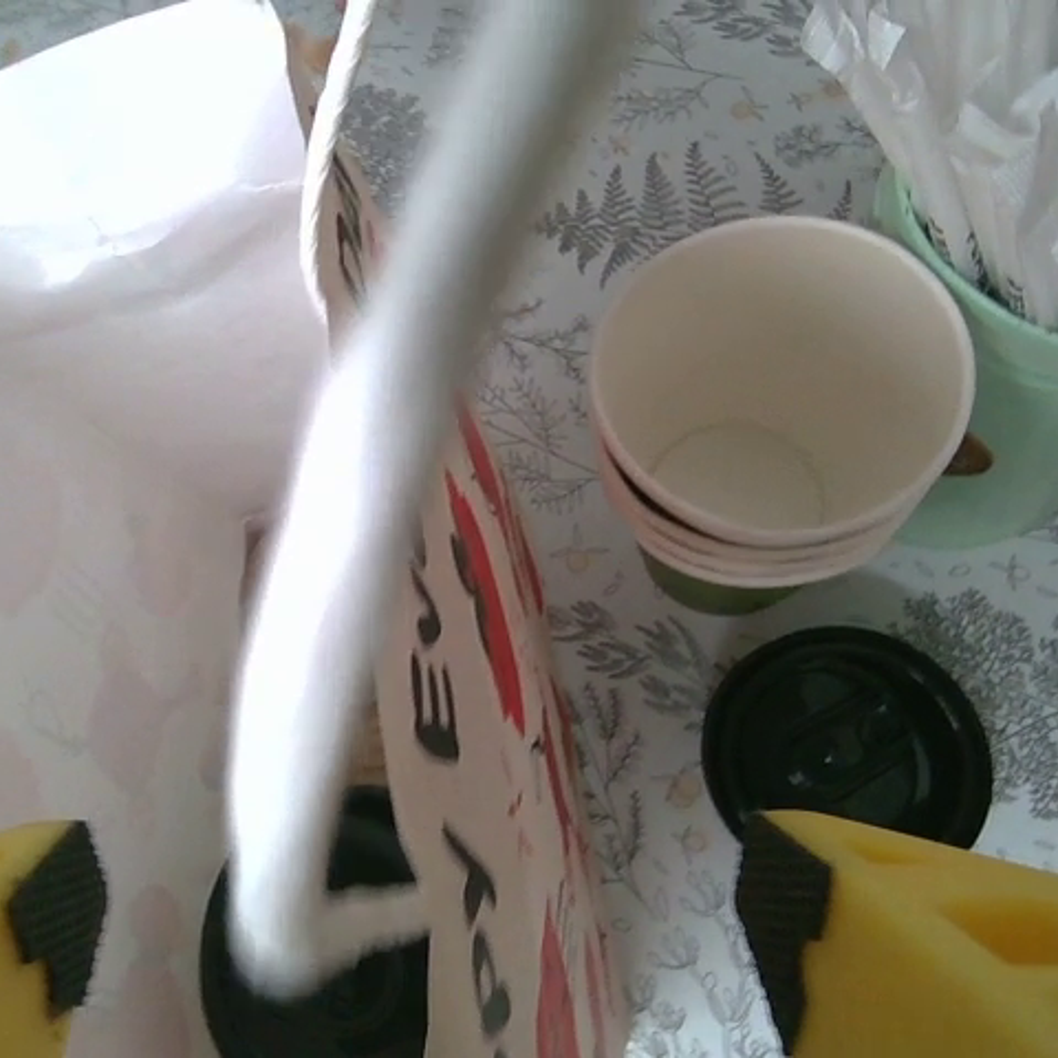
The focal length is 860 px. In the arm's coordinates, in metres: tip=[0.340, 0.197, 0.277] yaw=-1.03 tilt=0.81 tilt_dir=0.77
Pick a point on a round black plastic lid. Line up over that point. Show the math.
Round black plastic lid: pixel (834, 721)
Spot straight below the gripper: (579, 839)
Error right in the picture ≈ 0.095 m
Error up in the picture ≈ 0.038 m
Picture right, in the arm's axes = (cos(yaw), sin(yaw)) = (cos(-1.03), sin(-1.03)) = (0.515, -0.857)
Picture up, in the arm's axes = (-sin(yaw), cos(yaw)) = (0.857, 0.515)
Move = error right × picture right + error up × picture up = 0.095 × (0.515, -0.857) + 0.038 × (0.857, 0.515) = (0.081, -0.062) m
Goal = tip + move = (0.340, 0.197) + (0.081, -0.062) = (0.421, 0.135) m
Length of the move = √(0.081² + (-0.062)²) = 0.102 m
Lined up to begin with (within 0.02 m)? 0.102 ≥ 0.02, so no
